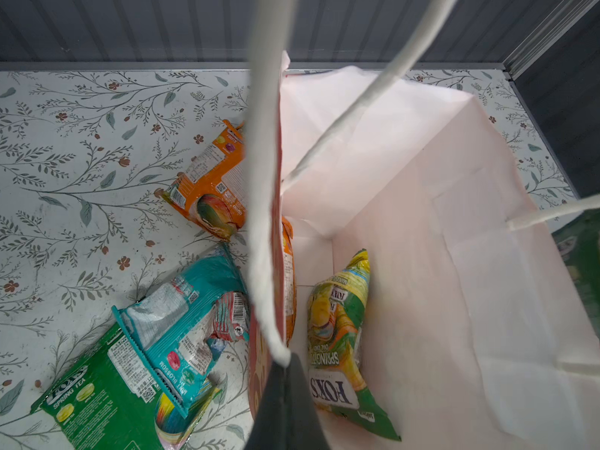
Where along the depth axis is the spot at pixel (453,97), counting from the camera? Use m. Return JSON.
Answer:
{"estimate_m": 0.163}
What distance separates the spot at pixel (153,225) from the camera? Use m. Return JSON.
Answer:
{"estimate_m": 0.352}
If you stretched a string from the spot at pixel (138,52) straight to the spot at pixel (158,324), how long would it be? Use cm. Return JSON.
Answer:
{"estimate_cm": 46.6}
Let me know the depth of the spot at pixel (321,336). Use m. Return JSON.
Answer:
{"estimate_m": 0.272}
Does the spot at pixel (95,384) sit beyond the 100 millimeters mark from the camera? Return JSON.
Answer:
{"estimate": true}
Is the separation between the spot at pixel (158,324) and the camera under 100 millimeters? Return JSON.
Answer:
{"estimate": false}
